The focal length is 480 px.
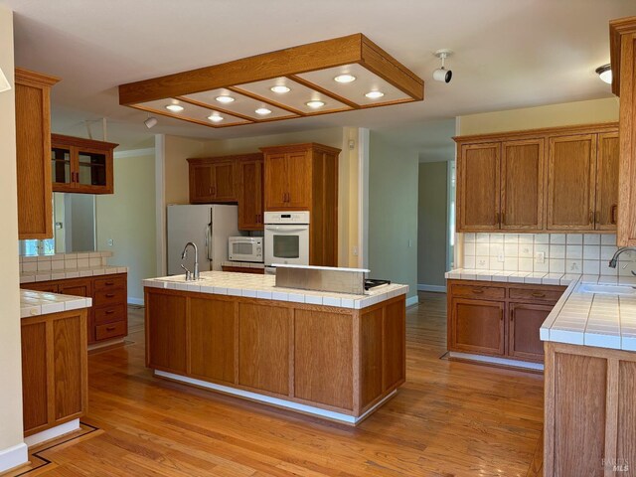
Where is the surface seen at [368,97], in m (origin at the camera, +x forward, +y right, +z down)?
(3.64, 0.38, -1.06)

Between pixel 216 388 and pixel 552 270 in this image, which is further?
pixel 552 270

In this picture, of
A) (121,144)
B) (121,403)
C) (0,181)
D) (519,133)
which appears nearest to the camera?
(0,181)

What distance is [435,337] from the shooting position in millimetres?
5602

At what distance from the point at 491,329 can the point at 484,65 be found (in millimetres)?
2358

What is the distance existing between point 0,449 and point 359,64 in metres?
2.90

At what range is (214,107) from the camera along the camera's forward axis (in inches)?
158

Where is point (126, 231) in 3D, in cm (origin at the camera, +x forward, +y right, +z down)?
(771, -304, -12)

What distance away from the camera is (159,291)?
3988mm

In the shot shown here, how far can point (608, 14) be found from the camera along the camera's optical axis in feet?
8.56

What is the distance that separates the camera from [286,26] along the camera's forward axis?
2766 millimetres

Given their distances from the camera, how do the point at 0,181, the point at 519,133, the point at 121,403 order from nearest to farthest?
1. the point at 0,181
2. the point at 121,403
3. the point at 519,133

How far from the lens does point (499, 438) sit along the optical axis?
2990mm

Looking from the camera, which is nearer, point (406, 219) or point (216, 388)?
point (216, 388)

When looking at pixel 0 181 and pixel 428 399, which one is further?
pixel 428 399

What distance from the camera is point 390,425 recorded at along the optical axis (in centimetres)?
317

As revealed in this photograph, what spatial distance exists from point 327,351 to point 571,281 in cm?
218

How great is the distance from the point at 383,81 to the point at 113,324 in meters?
3.80

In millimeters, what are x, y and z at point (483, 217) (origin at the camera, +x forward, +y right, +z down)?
(4672, 1596, -206)

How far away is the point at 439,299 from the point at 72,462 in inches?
253

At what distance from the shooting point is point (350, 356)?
10.2 feet

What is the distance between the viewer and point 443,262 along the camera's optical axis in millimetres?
8922

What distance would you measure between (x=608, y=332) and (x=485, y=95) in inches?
110
